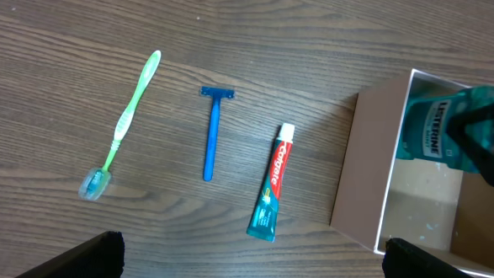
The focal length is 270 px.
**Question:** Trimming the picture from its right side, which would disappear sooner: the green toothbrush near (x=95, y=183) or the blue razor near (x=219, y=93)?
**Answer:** the blue razor

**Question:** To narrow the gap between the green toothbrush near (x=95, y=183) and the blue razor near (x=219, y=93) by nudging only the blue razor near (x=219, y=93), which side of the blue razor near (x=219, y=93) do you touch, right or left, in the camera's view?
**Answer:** right

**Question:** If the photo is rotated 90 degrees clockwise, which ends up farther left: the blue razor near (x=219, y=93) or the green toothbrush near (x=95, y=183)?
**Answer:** the green toothbrush

